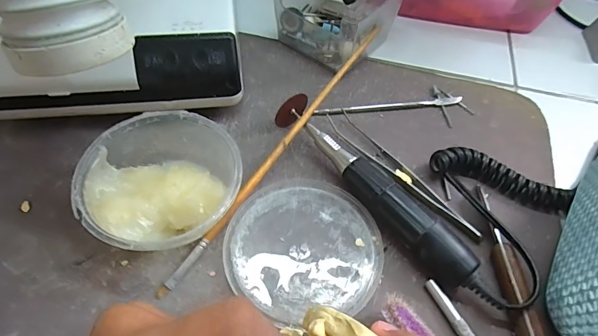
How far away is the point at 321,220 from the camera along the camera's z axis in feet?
0.905

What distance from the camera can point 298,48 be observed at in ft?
1.228

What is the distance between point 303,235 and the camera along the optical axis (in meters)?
0.270

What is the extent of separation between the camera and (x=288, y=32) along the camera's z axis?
0.374 meters

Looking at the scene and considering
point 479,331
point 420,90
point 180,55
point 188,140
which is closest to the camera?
point 479,331

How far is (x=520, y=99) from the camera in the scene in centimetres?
35.9

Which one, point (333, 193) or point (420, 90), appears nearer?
point (333, 193)

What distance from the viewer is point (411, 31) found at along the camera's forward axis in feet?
1.341

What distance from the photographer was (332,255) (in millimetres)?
263

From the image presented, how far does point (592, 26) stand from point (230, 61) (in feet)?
1.262

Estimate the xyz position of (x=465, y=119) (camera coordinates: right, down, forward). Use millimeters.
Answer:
(145, -42, 339)

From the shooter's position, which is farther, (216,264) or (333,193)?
(333,193)

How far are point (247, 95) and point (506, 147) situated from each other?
0.734ft

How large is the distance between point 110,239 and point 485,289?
0.738 ft

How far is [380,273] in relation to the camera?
25.8 centimetres

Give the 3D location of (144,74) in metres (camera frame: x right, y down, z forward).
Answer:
(-0.112, -0.068, 0.282)

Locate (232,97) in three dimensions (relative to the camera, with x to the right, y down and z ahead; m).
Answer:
(-0.052, -0.056, 0.308)

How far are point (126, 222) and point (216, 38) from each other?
0.143 m

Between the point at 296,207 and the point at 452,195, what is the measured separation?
0.393ft

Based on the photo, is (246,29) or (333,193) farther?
(246,29)

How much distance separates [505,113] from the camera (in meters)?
0.345

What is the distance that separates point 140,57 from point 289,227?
0.526 ft

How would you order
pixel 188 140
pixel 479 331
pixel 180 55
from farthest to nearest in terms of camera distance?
1. pixel 188 140
2. pixel 180 55
3. pixel 479 331
